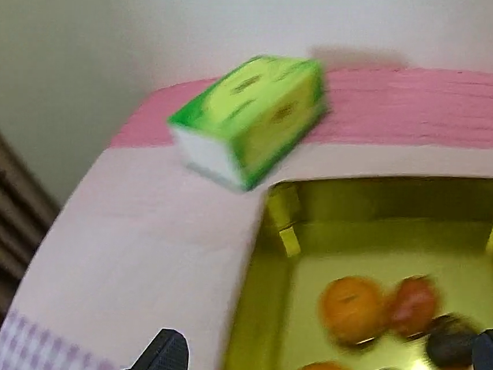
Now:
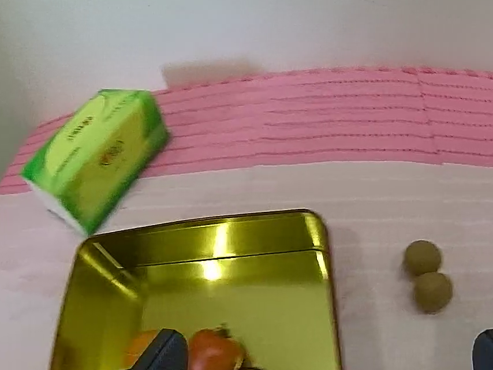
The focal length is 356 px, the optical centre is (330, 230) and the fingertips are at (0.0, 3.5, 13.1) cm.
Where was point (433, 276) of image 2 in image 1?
out of view
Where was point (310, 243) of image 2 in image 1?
out of view
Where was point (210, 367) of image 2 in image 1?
[414, 315]
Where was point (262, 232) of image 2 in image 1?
[462, 196]
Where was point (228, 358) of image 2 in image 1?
[429, 307]
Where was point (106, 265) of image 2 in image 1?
[297, 211]
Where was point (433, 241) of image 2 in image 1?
out of view
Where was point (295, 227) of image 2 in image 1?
out of view
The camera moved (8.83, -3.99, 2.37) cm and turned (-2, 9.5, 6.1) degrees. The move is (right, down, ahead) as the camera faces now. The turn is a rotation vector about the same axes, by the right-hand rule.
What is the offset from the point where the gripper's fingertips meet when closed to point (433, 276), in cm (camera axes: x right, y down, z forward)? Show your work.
Same point in image 1: out of view, so can't triangulate
Estimated depth ≈ 20.3 cm
Right of the camera ≈ 6.1 cm
Down from the camera ≈ 2.7 cm
From the fingertips = (right, down, depth) - fingertips = (6.1, 2.7, 20.3) - (0.0, 3.5, 13.1) = (6.1, -0.8, 7.2) cm
Would closing now pinch that exact spot? no
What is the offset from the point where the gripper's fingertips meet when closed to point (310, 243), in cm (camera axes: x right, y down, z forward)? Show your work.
Same point in image 1: out of view, so can't triangulate
Estimated depth ≈ 22.8 cm
Right of the camera = (x - centre x) × depth / focal length = (310 - 330) × 22.8 / 356 = -1.3 cm
Down from the camera = (y - centre y) × depth / focal length = (243 - 230) × 22.8 / 356 = 0.8 cm
From the fingertips = (right, down, depth) - fingertips = (-1.3, 0.8, 22.8) - (0.0, 3.5, 13.1) = (-1.3, -2.7, 9.7) cm
Would closing now pinch that exact spot? no
